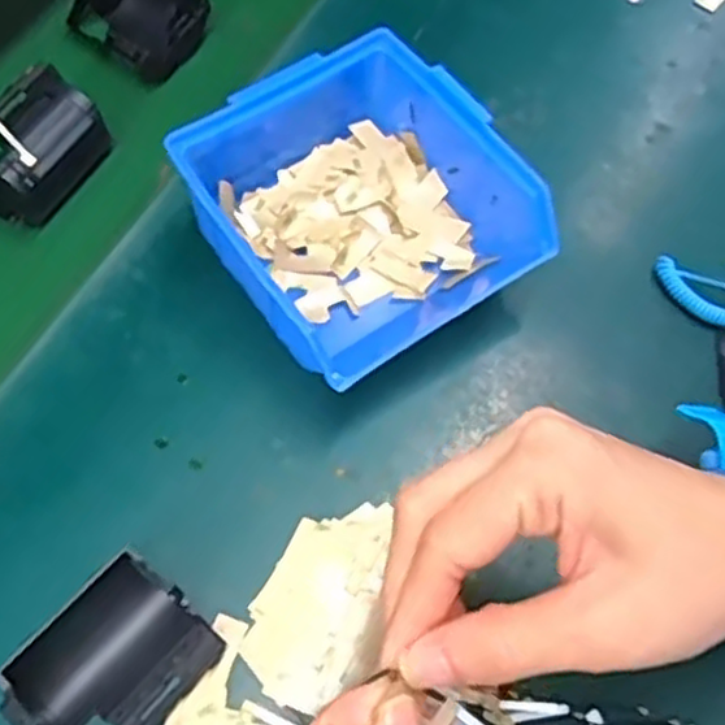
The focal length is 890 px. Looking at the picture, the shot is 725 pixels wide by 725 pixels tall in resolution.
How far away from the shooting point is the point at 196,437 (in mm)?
388

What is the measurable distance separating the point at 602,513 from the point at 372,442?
0.513 ft

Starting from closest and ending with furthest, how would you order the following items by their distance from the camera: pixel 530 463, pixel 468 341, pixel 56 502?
pixel 530 463 < pixel 56 502 < pixel 468 341

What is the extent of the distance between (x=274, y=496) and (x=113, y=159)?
0.692 feet

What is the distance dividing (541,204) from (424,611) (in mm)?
198

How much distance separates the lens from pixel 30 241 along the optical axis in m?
0.446

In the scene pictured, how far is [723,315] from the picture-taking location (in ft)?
1.374

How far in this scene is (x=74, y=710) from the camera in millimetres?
331

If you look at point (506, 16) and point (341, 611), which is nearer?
point (341, 611)

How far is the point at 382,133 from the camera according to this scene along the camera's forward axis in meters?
0.443

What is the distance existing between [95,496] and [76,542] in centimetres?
2.0

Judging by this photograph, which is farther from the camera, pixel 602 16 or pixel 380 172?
pixel 602 16

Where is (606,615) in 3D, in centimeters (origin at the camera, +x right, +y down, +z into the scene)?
(6.6, 6.8, 24.3)

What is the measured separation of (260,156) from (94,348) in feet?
0.416

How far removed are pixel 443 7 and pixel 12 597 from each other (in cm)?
38.3

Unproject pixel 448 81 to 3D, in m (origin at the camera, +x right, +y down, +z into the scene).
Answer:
(0.039, -0.127, 0.396)

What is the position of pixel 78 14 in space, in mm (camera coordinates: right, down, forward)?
(-161, -197, 491)

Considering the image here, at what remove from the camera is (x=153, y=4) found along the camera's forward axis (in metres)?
0.495

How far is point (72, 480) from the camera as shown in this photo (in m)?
0.380

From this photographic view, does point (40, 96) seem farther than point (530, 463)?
Yes

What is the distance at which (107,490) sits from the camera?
37.8 cm

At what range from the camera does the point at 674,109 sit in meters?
0.481

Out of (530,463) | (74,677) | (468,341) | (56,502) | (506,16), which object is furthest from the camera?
(506,16)
